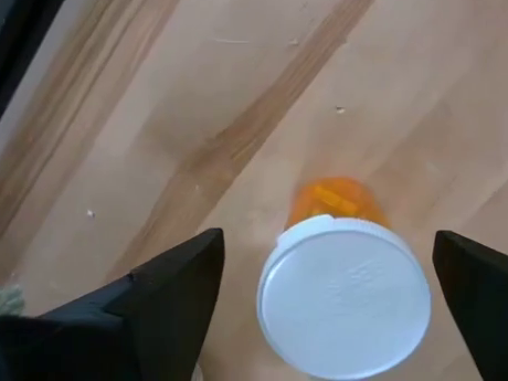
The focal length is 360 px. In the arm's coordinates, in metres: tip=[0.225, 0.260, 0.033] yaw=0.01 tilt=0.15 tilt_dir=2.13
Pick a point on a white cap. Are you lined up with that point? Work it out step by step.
White cap: pixel (344, 298)
Where the gripper would land: (336, 247)
Offset right in the image ≈ 0.002 m
Offset up in the image ≈ -0.003 m
Image right, in the arm's axes = (cos(yaw), sin(yaw)) = (cos(0.01), sin(0.01)) = (1.000, 0.010)
Image up, in the arm's axes = (-sin(yaw), cos(yaw)) = (-0.010, 1.000)
Move = offset right × image right + offset up × image up = 0.002 × (1.000, 0.010) + (-0.003) × (-0.010, 1.000) = (0.002, -0.003) m
Target = tip + move = (0.225, 0.260) + (0.002, -0.003) = (0.227, 0.257) m
Distance to move = √(0.002² + (-0.003)²) = 0.004 m
Lined up (within 0.02 m)? 0.004 < 0.02, so yes
